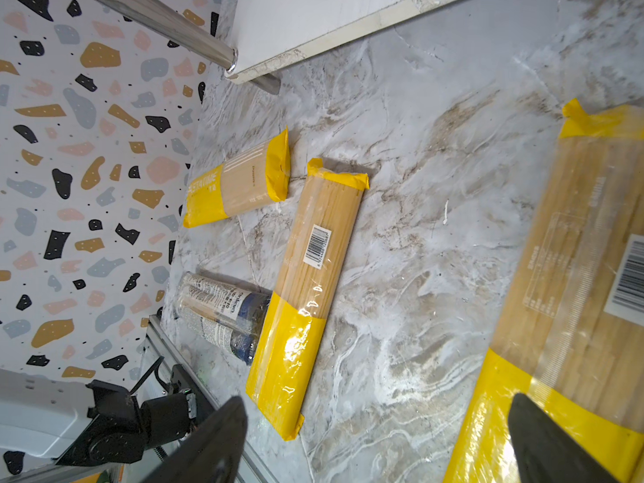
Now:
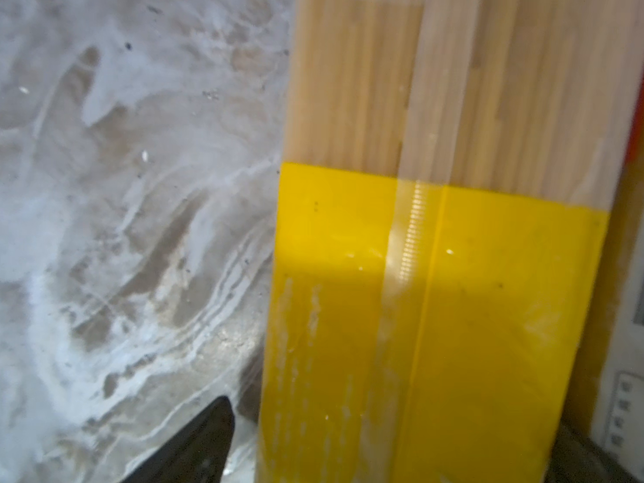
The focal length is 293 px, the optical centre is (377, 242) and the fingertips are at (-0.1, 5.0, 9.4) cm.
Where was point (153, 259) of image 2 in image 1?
[426, 352]
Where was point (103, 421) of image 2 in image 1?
[388, 407]
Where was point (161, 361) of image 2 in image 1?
[416, 394]
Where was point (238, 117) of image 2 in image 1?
[473, 311]
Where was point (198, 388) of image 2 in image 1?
[427, 414]
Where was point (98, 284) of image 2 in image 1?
[404, 352]
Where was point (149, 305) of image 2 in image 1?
[419, 369]
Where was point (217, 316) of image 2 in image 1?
[443, 386]
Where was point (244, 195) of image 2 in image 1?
[468, 342]
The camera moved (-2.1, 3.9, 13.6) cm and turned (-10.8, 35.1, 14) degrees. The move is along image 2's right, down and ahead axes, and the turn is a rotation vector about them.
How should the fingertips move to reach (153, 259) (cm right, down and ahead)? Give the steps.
Same point in image 1: (426, 352)
Lens distortion: small
Without the rotation = (426, 352) rotated by (10.8, -35.1, -14) degrees = (261, 304)
Disparity in x = 261 − 153 = 108 px
Pixels from centre = 261 − 377 = -116 px
Depth = (focal length × move right − pixels from centre × move ahead) ÷ disparity = (293 × (-2.1) − (-116) × 13.6) ÷ 108 = (-615.3 − (-1577.6)) ÷ 108 = 962.3 ÷ 108 = 8.9 cm
Right of the camera = (x − centre x) × depth ÷ focal length = (153 − 377) × 8.9 ÷ 293 = -6.8 cm
Down from the camera = (y − centre y) × depth ÷ focal length = (259 − 242) × 8.9 ÷ 293 = 0.5 cm
Offset = (right, down, depth) − fingertips = (-6.8, 0.5, 8.9) − (-0.1, 5.0, 9.4) = (-6.7, -4.5, -0.5) cm
Would the fingertips close on that exact spot? no
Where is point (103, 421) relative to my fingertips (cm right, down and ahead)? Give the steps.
Same point in image 1: (388, 407)
Lens distortion: small
Without the rotation = (388, 407) rotated by (10.8, -35.1, -14) degrees = (236, 371)
Disparity in x = 236 − 103 = 133 px
Pixels from centre = 236 − 377 = -141 px
Depth = (focal length × move right − pixels from centre × move ahead) ÷ disparity = (293 × (-2.1) − (-141) × 13.6) ÷ 133 = (-615.3 − (-1917.6)) ÷ 133 = 1302.3 ÷ 133 = 9.8 cm
Right of the camera ≈ -9.1 cm
Down from the camera ≈ 5.6 cm
Offset = (right, down, depth) − fingertips = (-9.1, 5.6, 9.8) − (-0.1, 5.0, 9.4) = (-9.0, 0.6, 0.4) cm
Would the fingertips close on that exact spot? no
